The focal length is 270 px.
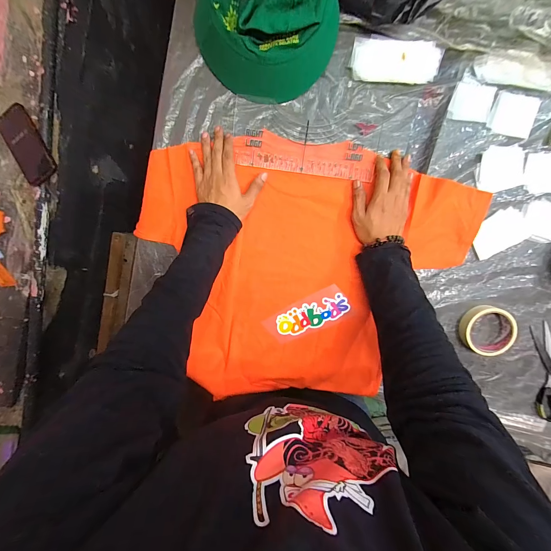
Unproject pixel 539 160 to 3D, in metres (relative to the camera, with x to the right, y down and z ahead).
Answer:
(0.471, -0.205, 0.479)

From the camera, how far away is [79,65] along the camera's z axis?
2.078 feet

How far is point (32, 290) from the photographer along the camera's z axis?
659 mm

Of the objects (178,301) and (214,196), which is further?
(214,196)

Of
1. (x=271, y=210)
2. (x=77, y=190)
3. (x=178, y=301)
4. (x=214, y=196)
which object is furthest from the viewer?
(x=77, y=190)

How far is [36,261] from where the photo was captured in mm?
639

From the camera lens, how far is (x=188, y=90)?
0.477m

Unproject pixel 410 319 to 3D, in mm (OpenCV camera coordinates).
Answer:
(196, 64, 391)

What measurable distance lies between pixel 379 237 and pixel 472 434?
0.970 ft

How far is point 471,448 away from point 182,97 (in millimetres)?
648

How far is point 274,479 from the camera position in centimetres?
25.5

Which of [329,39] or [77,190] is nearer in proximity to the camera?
[329,39]

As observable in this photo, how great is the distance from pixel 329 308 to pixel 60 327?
2.636ft

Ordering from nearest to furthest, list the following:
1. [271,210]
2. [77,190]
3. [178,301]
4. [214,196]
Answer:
[178,301] → [214,196] → [271,210] → [77,190]

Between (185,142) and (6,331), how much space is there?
676 millimetres

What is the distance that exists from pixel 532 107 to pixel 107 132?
3.250 ft

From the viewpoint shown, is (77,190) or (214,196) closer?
(214,196)

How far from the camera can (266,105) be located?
0.470 m

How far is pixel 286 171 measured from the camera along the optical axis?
48.8cm

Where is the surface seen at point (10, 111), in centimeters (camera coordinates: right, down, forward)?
(-57.2, -35.3, 57.9)

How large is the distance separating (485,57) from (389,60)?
16.1cm

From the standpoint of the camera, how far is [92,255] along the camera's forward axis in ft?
2.809

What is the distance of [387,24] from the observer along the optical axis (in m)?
0.438
